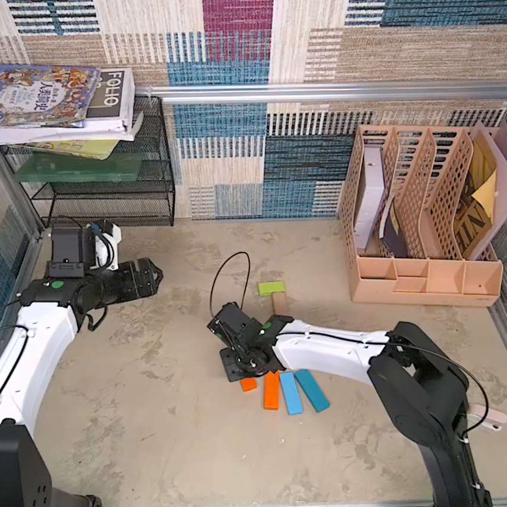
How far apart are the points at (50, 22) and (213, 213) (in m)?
0.59
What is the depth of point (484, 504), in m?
0.66
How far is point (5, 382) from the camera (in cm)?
47.3
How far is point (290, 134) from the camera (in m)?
1.07
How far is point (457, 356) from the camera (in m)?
0.97
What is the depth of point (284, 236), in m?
1.22
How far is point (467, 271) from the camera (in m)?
1.01
